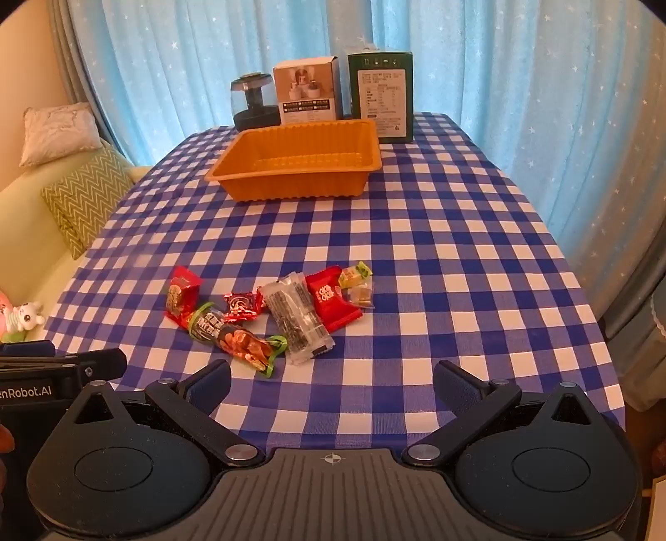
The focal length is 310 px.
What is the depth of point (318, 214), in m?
0.46
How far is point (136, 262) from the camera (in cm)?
42.9
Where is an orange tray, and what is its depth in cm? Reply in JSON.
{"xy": [317, 158], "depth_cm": 57.6}
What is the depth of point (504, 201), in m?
0.45
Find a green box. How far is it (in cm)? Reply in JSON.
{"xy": [380, 75], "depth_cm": 50.0}
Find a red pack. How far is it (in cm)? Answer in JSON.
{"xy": [336, 312], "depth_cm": 31.3}
